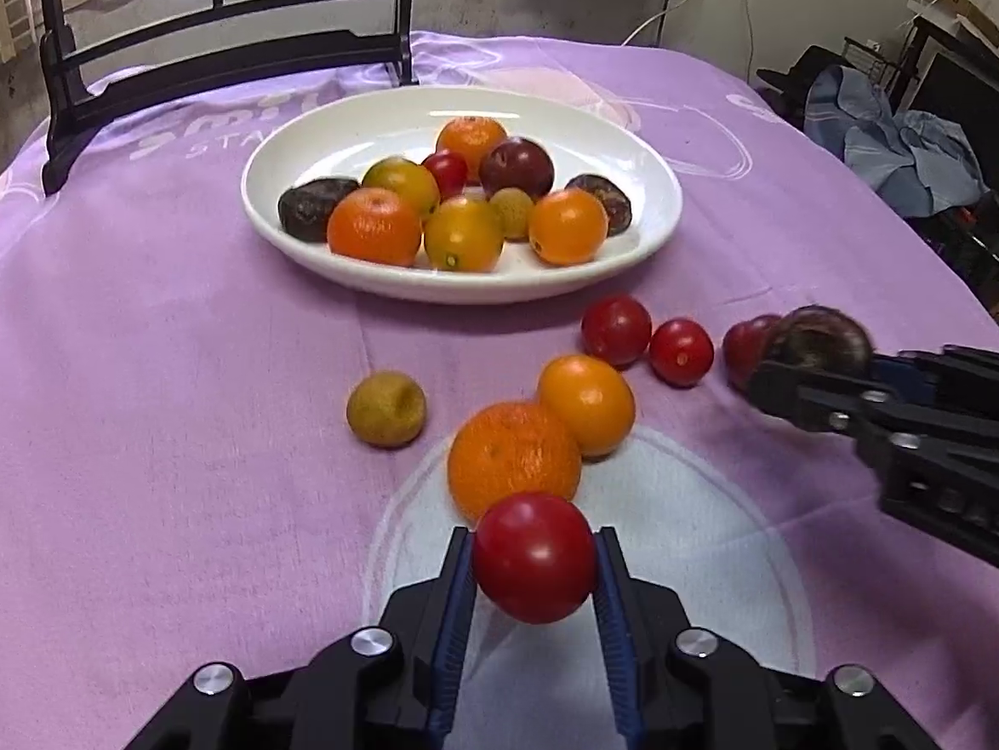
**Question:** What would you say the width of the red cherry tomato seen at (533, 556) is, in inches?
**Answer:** Somewhere near 1.0 in.

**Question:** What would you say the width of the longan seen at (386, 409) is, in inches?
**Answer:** Somewhere near 1.2 in.

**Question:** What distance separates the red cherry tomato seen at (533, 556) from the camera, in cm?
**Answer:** The red cherry tomato seen at (533, 556) sits about 10.5 cm away.

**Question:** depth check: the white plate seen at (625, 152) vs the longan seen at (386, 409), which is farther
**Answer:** That would be the white plate.

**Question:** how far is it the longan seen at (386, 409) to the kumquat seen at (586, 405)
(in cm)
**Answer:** The distance is about 7.0 cm.

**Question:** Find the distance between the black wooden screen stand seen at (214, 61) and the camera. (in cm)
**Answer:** The camera is 33.1 cm from the black wooden screen stand seen at (214, 61).

